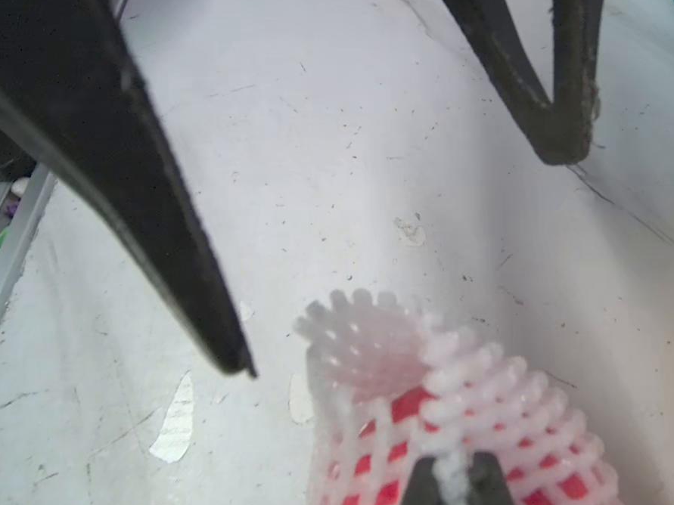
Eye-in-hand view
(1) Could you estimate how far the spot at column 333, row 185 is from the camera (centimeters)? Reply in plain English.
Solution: Close to 27 centimetres.
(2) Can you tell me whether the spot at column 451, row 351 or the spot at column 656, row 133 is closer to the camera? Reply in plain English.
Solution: Pretty sure it's the spot at column 451, row 351.
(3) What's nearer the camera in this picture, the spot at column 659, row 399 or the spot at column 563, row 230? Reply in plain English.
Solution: The spot at column 659, row 399 is closest.
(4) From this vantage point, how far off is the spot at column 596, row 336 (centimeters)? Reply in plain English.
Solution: About 21 centimetres from the camera.
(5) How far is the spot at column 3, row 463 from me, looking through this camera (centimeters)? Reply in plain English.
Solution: I'd say 22 centimetres.
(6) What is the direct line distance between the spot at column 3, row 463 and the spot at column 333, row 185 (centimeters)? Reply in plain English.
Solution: Somewhere around 16 centimetres.
